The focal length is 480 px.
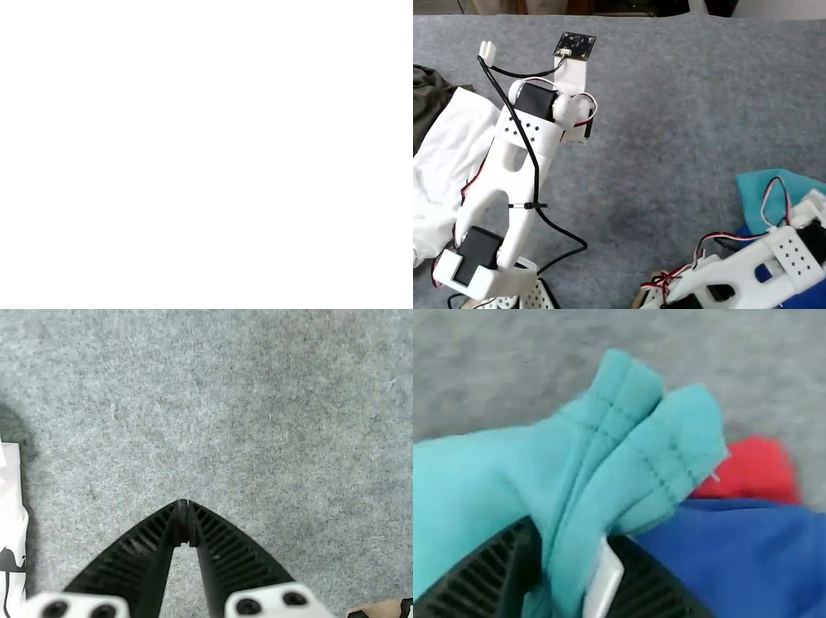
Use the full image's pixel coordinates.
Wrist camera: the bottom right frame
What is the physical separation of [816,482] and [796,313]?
0.107 meters

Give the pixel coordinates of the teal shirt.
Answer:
(459, 511)

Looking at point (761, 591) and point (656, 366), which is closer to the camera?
point (761, 591)

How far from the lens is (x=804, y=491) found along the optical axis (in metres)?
0.272

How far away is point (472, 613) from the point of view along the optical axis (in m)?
0.092

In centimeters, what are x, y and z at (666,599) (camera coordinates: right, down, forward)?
(1.0, 2.8, 10.2)

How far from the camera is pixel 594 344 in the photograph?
0.883 ft

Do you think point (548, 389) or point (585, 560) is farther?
point (548, 389)

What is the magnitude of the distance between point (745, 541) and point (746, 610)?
28 millimetres

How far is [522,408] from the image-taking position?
0.820ft

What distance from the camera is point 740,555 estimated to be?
0.680ft

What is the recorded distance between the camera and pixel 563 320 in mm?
271

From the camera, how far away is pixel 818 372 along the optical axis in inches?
11.69

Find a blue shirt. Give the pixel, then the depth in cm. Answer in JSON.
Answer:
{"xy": [768, 608], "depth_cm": 20.5}

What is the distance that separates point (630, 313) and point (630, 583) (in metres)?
0.206

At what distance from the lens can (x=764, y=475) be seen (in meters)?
0.245

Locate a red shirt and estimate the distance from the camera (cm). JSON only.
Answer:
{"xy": [751, 469], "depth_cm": 24.4}

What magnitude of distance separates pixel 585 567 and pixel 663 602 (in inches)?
1.05

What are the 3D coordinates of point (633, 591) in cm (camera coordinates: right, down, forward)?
(0.3, 2.8, 10.6)

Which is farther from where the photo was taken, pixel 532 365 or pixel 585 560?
pixel 532 365
